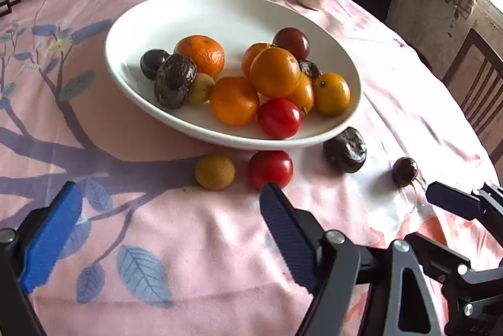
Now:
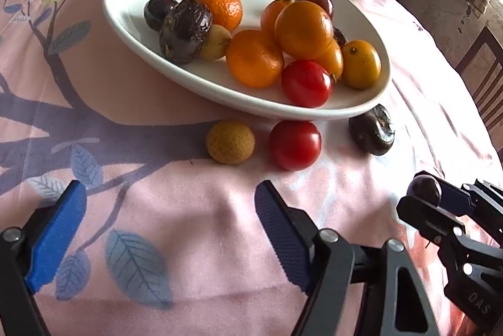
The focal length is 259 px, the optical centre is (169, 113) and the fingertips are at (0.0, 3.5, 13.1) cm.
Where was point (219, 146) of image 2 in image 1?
[205, 175]
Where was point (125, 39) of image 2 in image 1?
[125, 90]
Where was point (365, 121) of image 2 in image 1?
[336, 144]
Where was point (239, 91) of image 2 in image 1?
[220, 131]
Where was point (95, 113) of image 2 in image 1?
[103, 152]
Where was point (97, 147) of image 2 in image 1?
[107, 180]
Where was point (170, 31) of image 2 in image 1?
[162, 83]
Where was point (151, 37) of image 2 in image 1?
[147, 86]
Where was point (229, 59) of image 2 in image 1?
[212, 102]
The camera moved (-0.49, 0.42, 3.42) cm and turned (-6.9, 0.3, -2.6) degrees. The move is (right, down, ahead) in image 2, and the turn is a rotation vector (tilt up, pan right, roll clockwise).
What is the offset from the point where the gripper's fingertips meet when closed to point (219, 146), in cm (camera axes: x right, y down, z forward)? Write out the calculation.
Same point in image 1: (205, 175)
Lens distortion: small
Without the rotation = (205, 175) rotated by (6.9, -0.3, 2.6) degrees = (201, 144)
Parallax in x = 201 - 219 = -18 px
Pixels from centre = 201 - 169 = 32 px
Depth = (focal length * move right - pixels from centre * move ahead) / parallax = (259 * (-0.49) - 32 * 3.42) / (-18) = (-126.91 - 109.44) / (-18) = -236.35 / (-18) = 13.1 cm
Right of the camera = (x - centre x) * depth / focal length = (219 - 169) * 13.1 / 259 = 2.5 cm
Down from the camera = (y - centre y) * depth / focal length = (146 - 113) * 13.1 / 259 = 1.7 cm
From the fingertips = (right, down, depth) - fingertips = (2.5, 1.7, 13.1) - (0.0, 3.5, 13.1) = (2.5, -1.8, 0.0) cm
Between the fingers? maybe
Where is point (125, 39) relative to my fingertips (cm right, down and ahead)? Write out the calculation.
Same point in image 1: (125, 90)
Lens distortion: too large to triangulate
Estimated depth ≈ 14.2 cm
Right of the camera ≈ -2.5 cm
Down from the camera ≈ -4.2 cm
From the fingertips = (right, down, depth) - fingertips = (-2.5, -4.2, 14.2) - (0.0, 3.5, 13.1) = (-2.5, -7.7, 1.1) cm
Between the fingers? no
